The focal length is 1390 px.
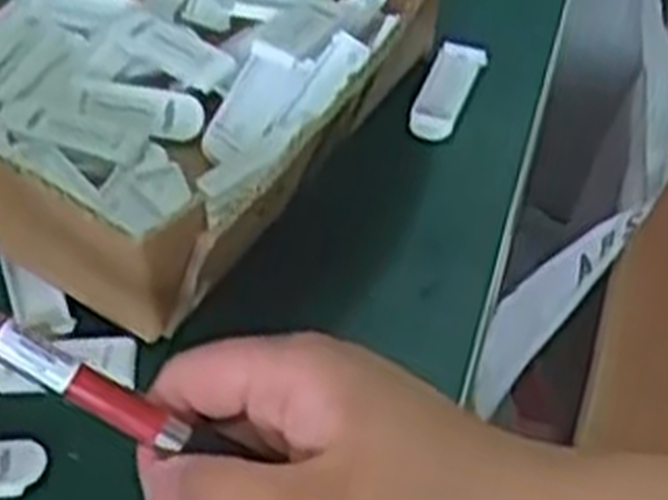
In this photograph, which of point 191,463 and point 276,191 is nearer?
point 191,463

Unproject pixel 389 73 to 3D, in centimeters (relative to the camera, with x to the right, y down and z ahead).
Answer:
(2.3, -7.1, 56.2)

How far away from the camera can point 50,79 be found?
0.59 metres

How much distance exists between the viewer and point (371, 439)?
0.41 meters

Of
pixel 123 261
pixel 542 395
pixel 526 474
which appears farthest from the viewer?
pixel 542 395

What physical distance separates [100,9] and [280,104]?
10.2cm

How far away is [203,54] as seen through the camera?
0.58m

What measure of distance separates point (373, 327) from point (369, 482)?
0.22 metres

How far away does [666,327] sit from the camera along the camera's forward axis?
111.5cm

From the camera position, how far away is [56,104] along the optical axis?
579mm

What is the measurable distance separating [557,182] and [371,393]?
2.264ft

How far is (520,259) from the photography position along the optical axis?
110.2 centimetres

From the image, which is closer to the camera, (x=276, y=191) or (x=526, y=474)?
(x=526, y=474)

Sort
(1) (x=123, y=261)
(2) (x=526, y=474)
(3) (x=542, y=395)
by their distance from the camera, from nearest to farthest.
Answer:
(2) (x=526, y=474) < (1) (x=123, y=261) < (3) (x=542, y=395)

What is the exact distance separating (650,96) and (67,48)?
0.35 meters

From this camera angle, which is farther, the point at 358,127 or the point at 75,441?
the point at 358,127

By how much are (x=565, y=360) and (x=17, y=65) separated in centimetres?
40.0

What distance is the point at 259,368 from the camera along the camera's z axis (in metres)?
0.43

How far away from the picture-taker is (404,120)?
0.60 metres

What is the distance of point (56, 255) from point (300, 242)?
12.7 centimetres

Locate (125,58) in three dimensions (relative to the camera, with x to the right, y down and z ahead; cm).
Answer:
(-8.6, -7.9, 59.0)

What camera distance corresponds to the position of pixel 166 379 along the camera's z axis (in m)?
0.44

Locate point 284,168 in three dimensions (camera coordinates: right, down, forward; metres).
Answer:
(-0.018, -0.029, 0.500)
